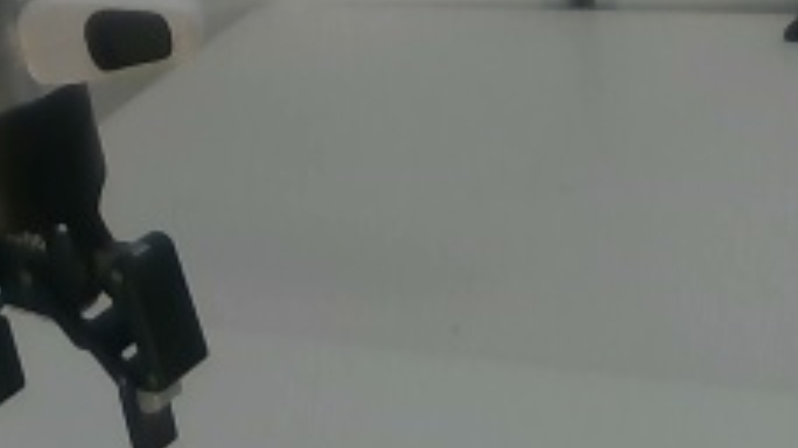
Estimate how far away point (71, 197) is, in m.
0.836
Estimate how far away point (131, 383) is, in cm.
86.7
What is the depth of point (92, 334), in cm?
86.1
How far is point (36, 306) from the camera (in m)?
0.879
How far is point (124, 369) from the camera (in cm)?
86.5
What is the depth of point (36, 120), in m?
0.811
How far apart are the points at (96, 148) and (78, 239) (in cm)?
3.7
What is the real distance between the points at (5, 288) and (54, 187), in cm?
7.4
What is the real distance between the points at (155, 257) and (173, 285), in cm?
1.5
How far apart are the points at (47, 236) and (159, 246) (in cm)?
4.7
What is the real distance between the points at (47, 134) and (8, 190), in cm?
2.6
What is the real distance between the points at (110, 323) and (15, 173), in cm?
8.0
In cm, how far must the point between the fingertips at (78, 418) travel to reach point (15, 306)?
6.4
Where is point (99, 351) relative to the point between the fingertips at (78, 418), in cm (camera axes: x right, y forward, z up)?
1.7, -6.0, 2.6
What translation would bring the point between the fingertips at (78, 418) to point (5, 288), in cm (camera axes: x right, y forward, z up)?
-2.4, -4.3, 5.3
